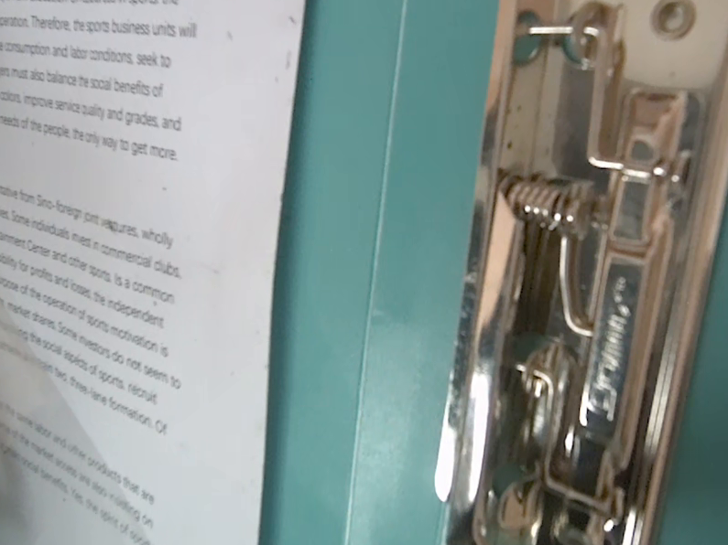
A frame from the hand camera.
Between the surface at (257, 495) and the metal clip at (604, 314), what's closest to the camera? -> metal clip at (604, 314)
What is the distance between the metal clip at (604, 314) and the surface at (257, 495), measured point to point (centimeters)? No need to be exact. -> 9
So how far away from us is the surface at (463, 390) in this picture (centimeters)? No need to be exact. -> 10
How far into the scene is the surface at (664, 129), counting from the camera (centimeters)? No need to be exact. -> 8
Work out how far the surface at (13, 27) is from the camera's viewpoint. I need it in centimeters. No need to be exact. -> 18
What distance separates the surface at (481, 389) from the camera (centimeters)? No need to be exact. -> 10
